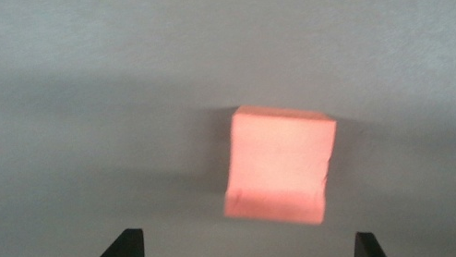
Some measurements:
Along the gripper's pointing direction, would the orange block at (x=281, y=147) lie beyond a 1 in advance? yes
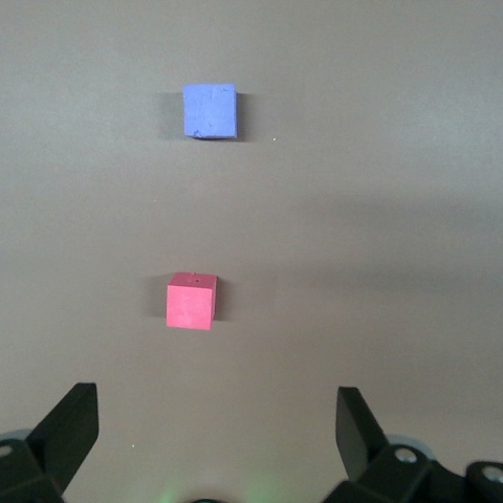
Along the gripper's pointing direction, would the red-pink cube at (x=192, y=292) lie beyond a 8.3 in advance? yes
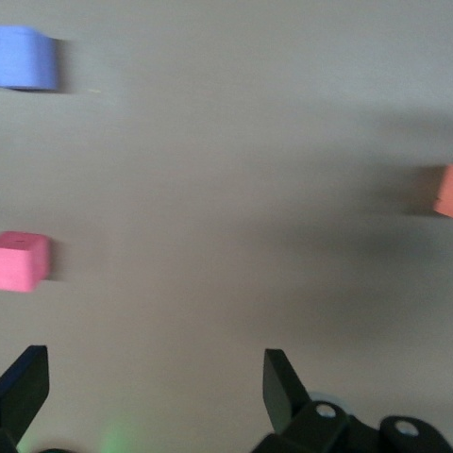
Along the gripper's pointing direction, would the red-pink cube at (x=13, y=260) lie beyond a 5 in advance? yes
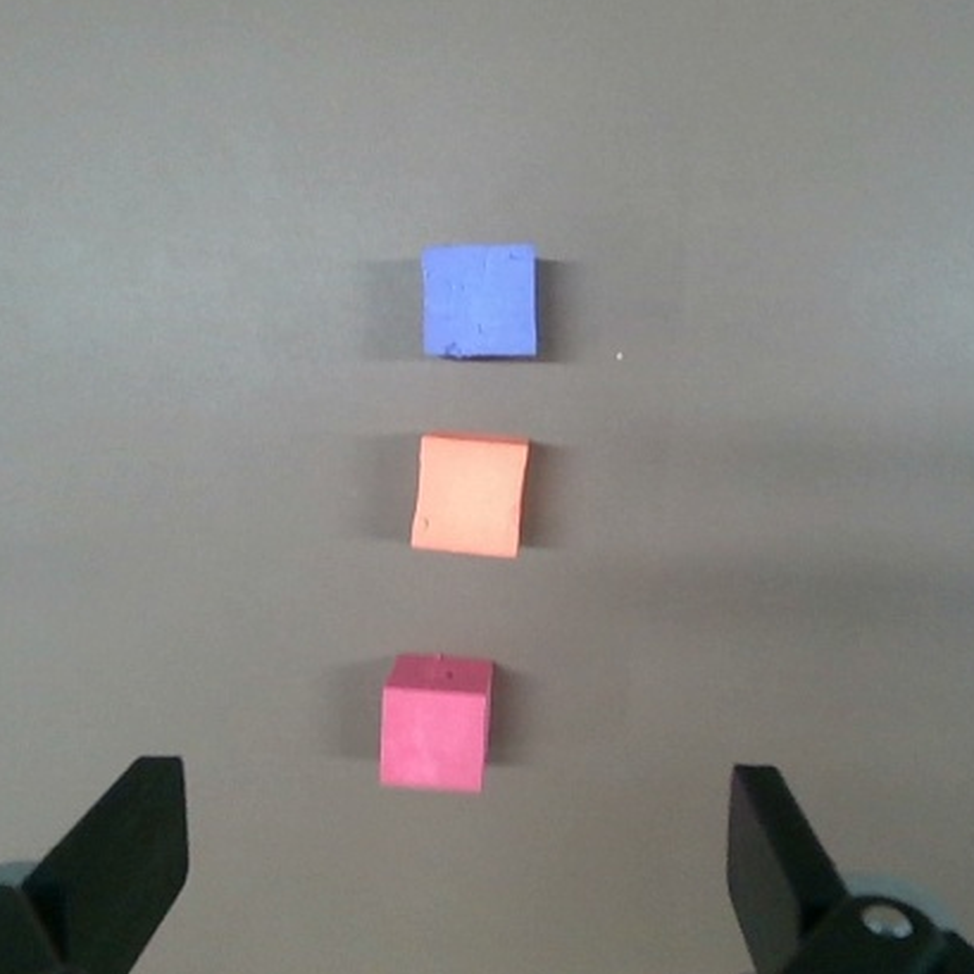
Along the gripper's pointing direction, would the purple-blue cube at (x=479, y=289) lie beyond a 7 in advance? yes
